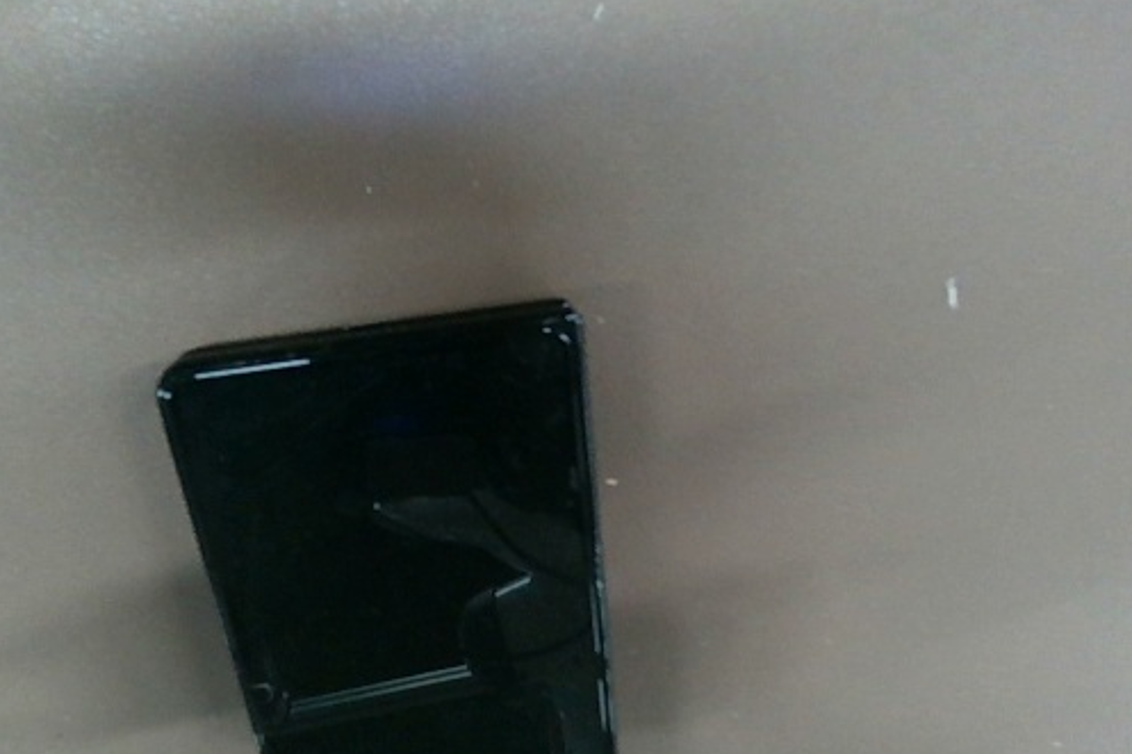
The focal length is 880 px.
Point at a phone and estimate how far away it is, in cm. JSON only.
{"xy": [388, 609], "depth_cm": 16.5}
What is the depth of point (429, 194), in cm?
14.6
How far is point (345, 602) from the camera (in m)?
0.16
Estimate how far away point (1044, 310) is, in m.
0.17
